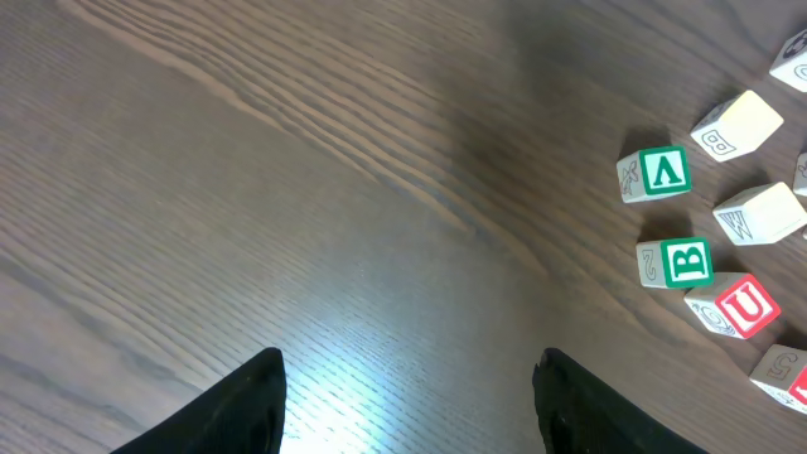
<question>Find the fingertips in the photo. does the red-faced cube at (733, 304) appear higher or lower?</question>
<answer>higher</answer>
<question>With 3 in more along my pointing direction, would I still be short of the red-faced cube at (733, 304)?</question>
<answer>yep</answer>
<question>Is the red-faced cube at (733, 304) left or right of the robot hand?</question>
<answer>right</answer>
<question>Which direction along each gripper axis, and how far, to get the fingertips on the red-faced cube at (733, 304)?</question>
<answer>right: 8.0 in, down: 3.2 in, forward: 5.3 in</answer>
